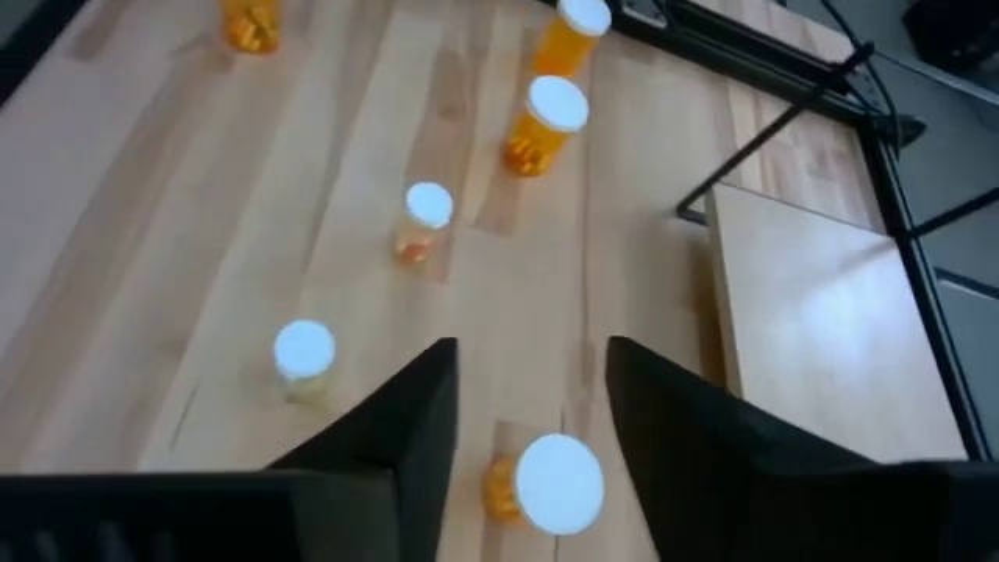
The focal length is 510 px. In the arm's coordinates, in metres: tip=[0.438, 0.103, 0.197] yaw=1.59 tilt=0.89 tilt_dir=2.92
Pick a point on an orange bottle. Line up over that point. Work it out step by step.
Orange bottle: at (537, 480)
Where the gripper would land: (413, 477)
Gap right in the image ≈ 0.049 m
Gap up in the image ≈ -0.006 m
Image right, in the arm's axes = (cos(yaw), sin(yaw)) = (cos(1.59), sin(1.59)) = (-0.019, 1.000)
Image up, in the arm's axes = (-sin(yaw), cos(yaw)) = (-1.000, -0.019)
Move = gap right × image right + gap up × image up = 0.049 × (-0.019, 1.000) + (-0.006) × (-1.000, -0.019) = (0.005, 0.049) m
New position = tip + move = (0.438, 0.103) + (0.005, 0.049) = (0.443, 0.152) m
Length of the move = √(0.005² + 0.049²) = 0.049 m
Lined up before the move (within 0.02 m)? 0.049 ≥ 0.02, so no
